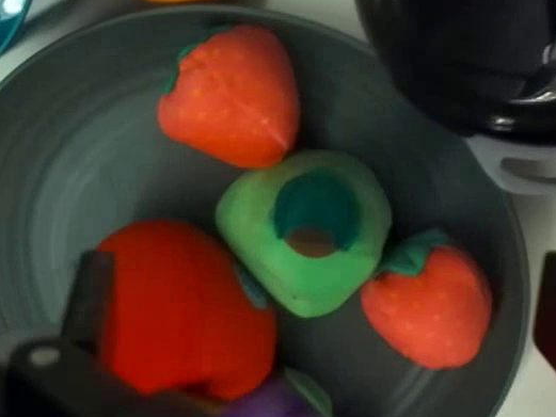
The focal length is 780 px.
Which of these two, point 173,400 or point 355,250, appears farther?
point 355,250

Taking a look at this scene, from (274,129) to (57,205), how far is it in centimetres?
12.5

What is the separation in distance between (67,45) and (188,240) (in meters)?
0.089

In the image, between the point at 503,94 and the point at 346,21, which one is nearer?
the point at 503,94

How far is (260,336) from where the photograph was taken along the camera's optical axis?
0.309 meters

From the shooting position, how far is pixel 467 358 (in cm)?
31.7

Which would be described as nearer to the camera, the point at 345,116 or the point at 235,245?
the point at 235,245

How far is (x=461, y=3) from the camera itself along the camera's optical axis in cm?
22.3

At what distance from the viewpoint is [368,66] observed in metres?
0.298

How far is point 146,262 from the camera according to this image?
0.287 metres

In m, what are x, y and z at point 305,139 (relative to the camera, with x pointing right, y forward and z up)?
(0.011, 0.330, 0.029)

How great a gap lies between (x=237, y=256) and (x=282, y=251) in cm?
5.3

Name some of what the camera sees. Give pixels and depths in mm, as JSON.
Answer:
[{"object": "green pear toy", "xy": [303, 234], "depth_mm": 258}]

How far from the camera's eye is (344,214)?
264mm

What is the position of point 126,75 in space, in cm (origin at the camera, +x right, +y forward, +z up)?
(-6.4, 32.2, 5.6)

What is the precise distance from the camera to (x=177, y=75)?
11.24 inches

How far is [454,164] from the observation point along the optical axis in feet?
1.049

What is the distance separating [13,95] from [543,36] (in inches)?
7.76
